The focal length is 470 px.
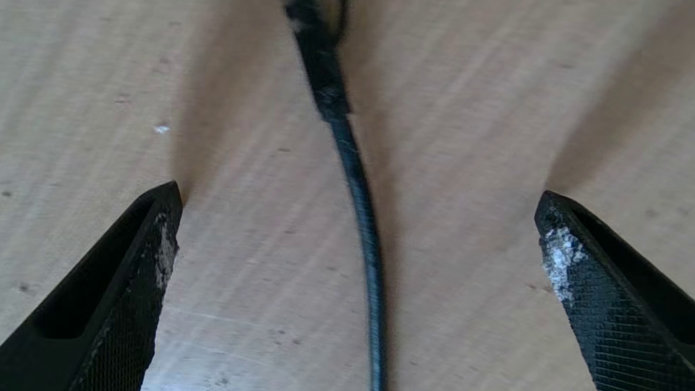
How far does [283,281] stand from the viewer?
126 millimetres

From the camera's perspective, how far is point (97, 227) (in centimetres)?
11.8

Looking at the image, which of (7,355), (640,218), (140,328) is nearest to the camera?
(7,355)

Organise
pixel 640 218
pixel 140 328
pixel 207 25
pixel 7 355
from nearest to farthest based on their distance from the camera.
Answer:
pixel 7 355 < pixel 140 328 < pixel 207 25 < pixel 640 218

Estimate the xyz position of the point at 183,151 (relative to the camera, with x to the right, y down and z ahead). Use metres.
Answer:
(-0.041, -0.011, 0.114)

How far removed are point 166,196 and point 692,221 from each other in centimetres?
13.3

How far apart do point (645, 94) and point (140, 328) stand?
0.124 meters

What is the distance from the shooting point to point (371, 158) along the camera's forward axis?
11.7 centimetres

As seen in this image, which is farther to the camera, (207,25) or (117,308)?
(207,25)

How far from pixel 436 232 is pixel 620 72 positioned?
5.7 cm

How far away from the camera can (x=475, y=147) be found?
0.118m

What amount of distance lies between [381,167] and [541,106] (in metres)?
0.041

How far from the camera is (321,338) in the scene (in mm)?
132

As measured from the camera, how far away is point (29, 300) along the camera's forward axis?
123 millimetres

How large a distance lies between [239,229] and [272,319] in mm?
28

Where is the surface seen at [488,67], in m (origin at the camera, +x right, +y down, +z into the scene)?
(0.032, -0.030, 0.113)

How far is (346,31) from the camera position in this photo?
108 mm

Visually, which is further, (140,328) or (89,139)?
(89,139)

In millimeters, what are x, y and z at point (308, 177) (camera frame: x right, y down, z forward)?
(-10, -5, 118)

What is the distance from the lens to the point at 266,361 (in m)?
0.133

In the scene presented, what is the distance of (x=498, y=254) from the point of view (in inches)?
5.00

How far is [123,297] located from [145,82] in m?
0.055
